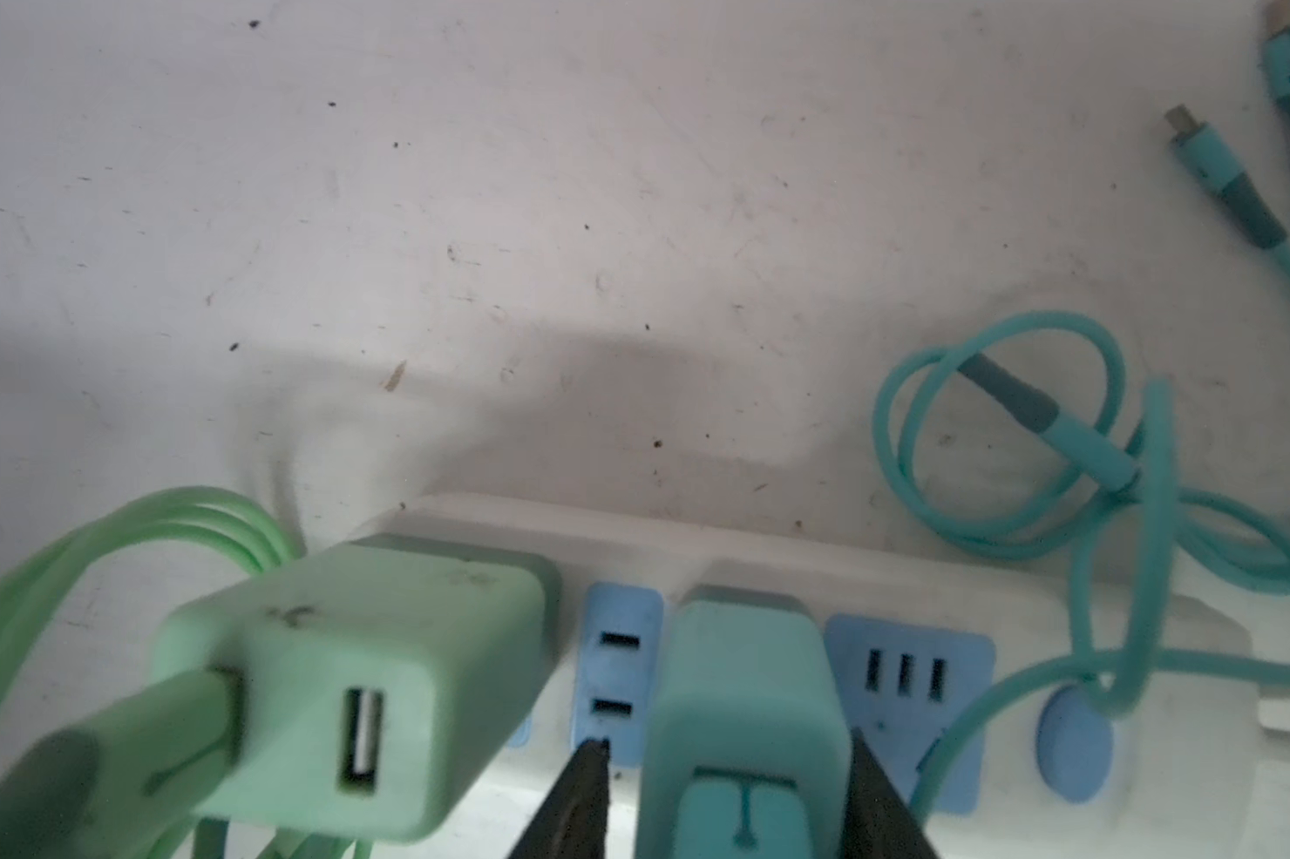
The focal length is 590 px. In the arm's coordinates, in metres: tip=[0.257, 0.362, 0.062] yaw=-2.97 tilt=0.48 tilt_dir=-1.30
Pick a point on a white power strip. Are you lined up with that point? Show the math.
White power strip: pixel (1164, 814)
Going straight down, the gripper lands at: (717, 767)
Offset right in the picture ≈ 0.086 m
Offset up in the picture ≈ -0.019 m
Picture right, in the arm's axes = (cos(yaw), sin(yaw)) = (cos(-2.97), sin(-2.97)) = (-0.985, -0.171)
Picture up, in the arm's axes = (-sin(yaw), cos(yaw)) = (0.171, -0.985)
Move = offset right × picture right + offset up × picture up = 0.086 × (-0.985, -0.171) + (-0.019) × (0.171, -0.985) = (-0.088, 0.004) m
Goal = tip + move = (0.257, 0.362) + (-0.088, 0.004) = (0.169, 0.366) m
Length of the move = √((-0.088)² + 0.004²) = 0.088 m
Lined up (within 0.02 m)? 0.088 ≥ 0.02, so no
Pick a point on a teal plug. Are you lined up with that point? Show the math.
Teal plug: pixel (746, 748)
Going straight down, the gripper lands at: (717, 767)
Offset right in the picture ≈ 0.005 m
Offset up in the picture ≈ 0.013 m
Picture right, in the arm's axes = (cos(yaw), sin(yaw)) = (cos(-2.97), sin(-2.97)) = (-0.985, -0.171)
Picture up, in the arm's axes = (-sin(yaw), cos(yaw)) = (0.171, -0.985)
Move = offset right × picture right + offset up × picture up = 0.005 × (-0.985, -0.171) + 0.013 × (0.171, -0.985) = (-0.003, -0.014) m
Goal = tip + move = (0.257, 0.362) + (-0.003, -0.014) = (0.254, 0.348) m
Length of the move = √((-0.003)² + (-0.014)²) = 0.014 m
Lined up (within 0.02 m)? 0.014 < 0.02, so yes
